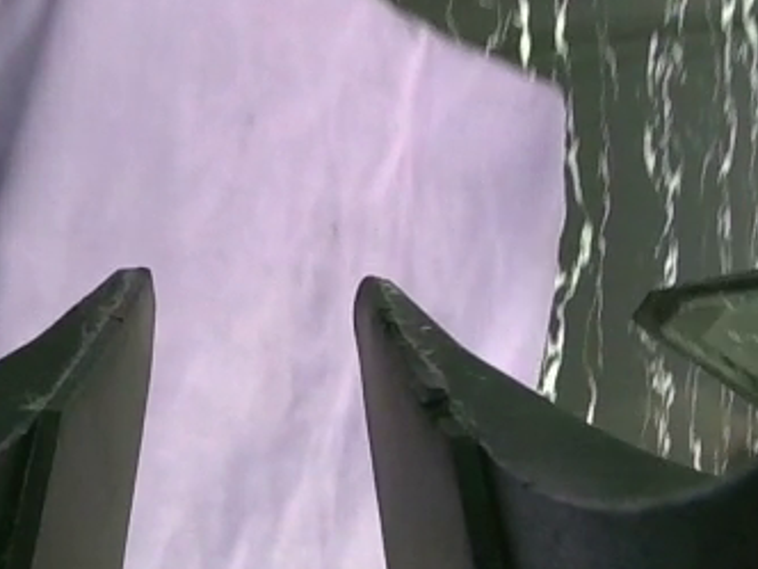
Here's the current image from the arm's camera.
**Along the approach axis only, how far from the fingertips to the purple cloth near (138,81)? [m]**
0.085 metres

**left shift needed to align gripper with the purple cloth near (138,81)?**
yes

